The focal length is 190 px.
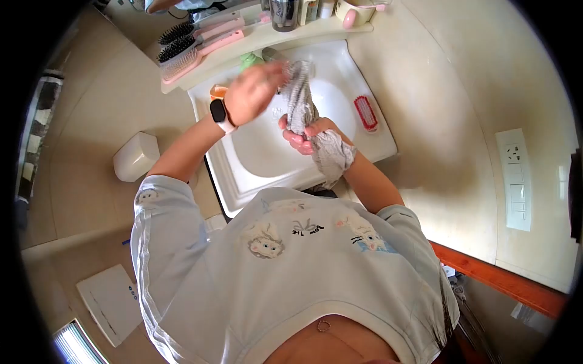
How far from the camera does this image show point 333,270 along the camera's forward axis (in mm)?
193

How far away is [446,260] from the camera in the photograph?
44.9 centimetres

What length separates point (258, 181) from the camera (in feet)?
1.929

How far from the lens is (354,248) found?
21.6cm

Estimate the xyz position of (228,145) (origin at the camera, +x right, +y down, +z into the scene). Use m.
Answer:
(-0.245, -0.166, 0.585)

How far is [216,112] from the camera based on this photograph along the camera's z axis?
0.805ft

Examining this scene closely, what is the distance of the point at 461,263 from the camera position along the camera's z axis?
0.379m

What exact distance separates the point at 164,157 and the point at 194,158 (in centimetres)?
5.2

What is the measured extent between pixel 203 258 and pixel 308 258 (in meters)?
0.128

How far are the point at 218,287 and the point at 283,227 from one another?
0.125 m

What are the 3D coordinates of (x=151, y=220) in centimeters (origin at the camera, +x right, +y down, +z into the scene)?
(-20.8, 3.7, 19.7)

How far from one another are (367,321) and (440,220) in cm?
49.5

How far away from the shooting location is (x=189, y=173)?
0.884ft

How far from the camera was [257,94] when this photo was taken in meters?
0.213

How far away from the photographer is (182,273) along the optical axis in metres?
0.162

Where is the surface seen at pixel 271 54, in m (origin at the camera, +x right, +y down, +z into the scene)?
(-0.086, -0.410, 0.425)
